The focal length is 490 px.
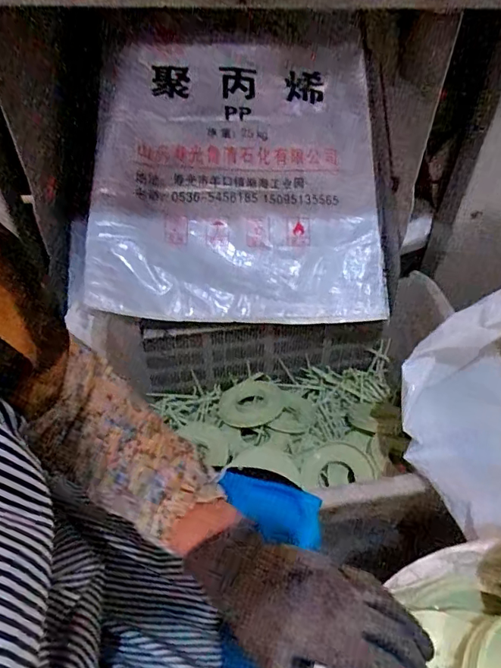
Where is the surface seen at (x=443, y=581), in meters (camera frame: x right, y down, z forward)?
(0.171, 0.219, 0.439)

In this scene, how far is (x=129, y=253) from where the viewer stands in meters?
0.92

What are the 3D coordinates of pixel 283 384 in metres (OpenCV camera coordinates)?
(0.070, 0.106, 1.054)

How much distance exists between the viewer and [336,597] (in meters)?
0.35

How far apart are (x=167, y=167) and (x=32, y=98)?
0.30m

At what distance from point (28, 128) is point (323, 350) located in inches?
26.09

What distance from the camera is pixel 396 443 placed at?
92.9cm

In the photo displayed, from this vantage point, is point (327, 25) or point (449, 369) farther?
point (327, 25)

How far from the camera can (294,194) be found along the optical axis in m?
0.98

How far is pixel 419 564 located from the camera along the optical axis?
449mm

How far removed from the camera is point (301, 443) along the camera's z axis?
3.173ft

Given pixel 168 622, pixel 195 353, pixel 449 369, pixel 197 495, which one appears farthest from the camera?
pixel 195 353

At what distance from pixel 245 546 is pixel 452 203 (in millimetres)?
811

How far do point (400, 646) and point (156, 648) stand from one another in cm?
21.4

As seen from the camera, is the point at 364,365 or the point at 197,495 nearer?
the point at 197,495

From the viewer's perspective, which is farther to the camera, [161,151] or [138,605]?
[161,151]

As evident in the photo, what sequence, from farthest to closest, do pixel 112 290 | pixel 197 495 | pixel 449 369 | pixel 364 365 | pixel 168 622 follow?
pixel 364 365 > pixel 112 290 > pixel 449 369 > pixel 168 622 > pixel 197 495

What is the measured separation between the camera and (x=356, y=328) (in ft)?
3.48

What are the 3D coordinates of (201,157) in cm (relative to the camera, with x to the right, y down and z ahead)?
(-10.0, -35.8, 99.7)

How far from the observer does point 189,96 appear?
1017 mm

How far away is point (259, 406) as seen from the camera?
1.01 meters

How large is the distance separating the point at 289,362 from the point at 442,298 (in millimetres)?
328

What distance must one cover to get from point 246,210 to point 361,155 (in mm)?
250
